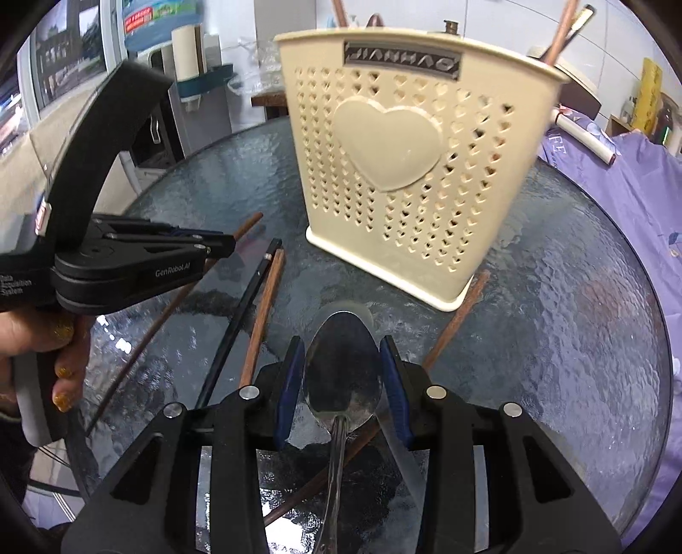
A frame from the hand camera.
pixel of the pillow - no pillow visible
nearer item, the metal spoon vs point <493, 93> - point <493, 93>
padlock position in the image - not in frame
